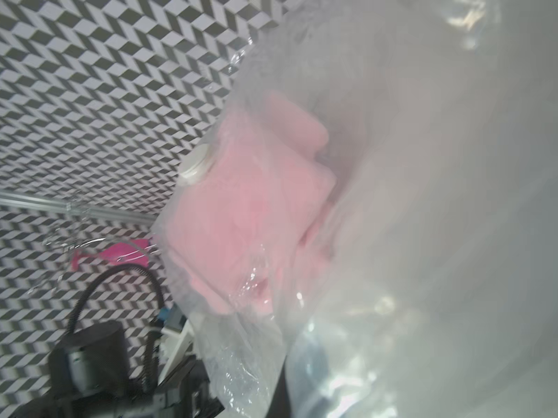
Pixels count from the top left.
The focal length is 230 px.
Estimate depth: the spot at pixel (42, 234). A rough figure will do.
approx. 67 cm
Estimate depth: the spot at pixel (71, 301). A rough figure will do.
approx. 68 cm
Estimate depth: the spot at pixel (201, 84). A rough figure will do.
approx. 47 cm
Estimate depth: the spot at pixel (100, 18). A rough figure will do.
approx. 36 cm
Estimate depth: the spot at pixel (63, 25). A rough figure will do.
approx. 36 cm
